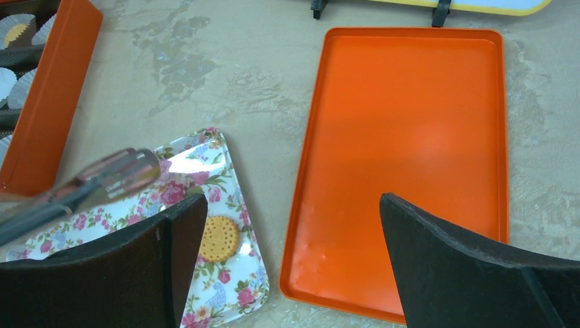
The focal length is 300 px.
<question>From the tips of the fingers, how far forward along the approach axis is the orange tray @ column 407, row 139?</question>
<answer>Roughly 5.7 inches.</answer>
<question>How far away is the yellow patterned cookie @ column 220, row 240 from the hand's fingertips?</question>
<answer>Roughly 7.4 inches.</answer>
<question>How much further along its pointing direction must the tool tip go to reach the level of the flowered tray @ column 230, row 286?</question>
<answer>Roughly 0.5 inches.</answer>
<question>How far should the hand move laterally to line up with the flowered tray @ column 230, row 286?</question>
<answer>2.6 inches to the left.</answer>
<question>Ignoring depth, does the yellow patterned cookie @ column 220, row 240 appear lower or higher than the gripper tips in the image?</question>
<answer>Lower.</answer>
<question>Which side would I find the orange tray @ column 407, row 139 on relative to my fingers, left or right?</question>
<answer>Right.</answer>
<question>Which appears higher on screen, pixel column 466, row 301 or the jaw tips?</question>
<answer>The jaw tips.</answer>
